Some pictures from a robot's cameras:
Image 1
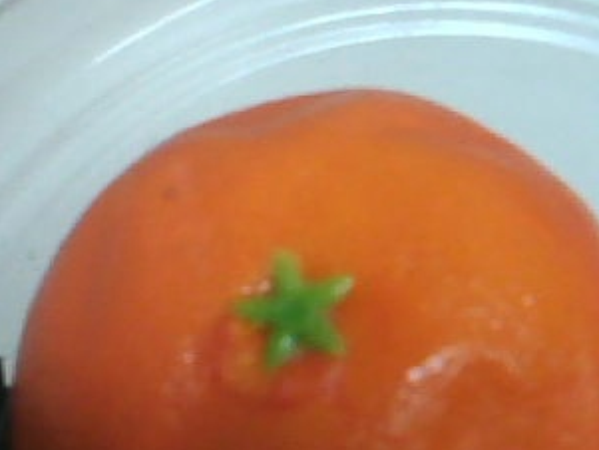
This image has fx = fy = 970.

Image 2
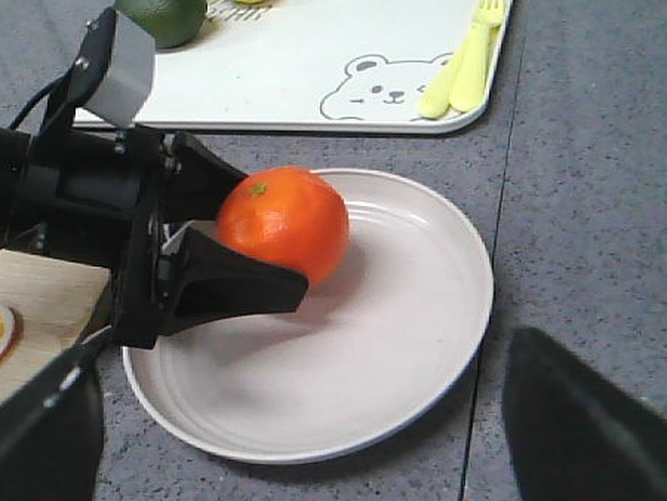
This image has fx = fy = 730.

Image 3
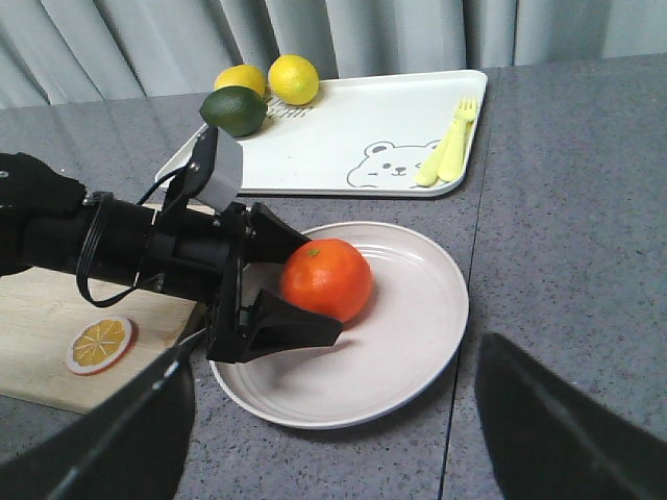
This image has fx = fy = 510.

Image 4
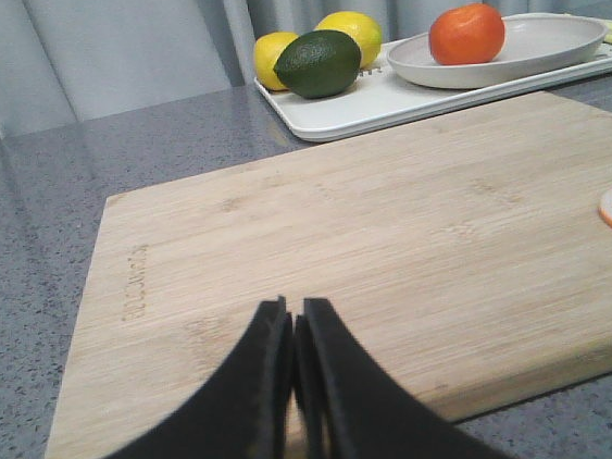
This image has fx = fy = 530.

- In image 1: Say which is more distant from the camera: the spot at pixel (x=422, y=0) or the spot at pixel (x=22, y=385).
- The spot at pixel (x=422, y=0)
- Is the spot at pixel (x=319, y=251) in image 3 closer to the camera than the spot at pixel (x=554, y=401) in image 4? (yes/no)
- No
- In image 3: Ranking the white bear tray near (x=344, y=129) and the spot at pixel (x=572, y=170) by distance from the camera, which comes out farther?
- The white bear tray near (x=344, y=129)
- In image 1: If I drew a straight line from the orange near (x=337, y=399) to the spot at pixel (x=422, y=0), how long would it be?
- ~108 mm
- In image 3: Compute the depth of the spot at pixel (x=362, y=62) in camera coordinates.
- ~745 mm
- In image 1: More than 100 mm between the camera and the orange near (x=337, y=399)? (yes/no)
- No
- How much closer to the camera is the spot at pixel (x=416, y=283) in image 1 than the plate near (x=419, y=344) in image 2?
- 292 mm
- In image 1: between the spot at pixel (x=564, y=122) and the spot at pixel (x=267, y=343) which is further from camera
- The spot at pixel (x=564, y=122)
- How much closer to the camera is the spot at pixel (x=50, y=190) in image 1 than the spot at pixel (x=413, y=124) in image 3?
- 464 mm
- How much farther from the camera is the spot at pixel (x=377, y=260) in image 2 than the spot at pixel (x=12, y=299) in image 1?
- 275 mm
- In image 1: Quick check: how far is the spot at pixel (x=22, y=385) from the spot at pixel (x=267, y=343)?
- ~27 mm
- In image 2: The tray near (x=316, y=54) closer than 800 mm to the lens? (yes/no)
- Yes
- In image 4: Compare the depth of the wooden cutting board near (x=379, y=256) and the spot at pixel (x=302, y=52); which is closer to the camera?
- The wooden cutting board near (x=379, y=256)
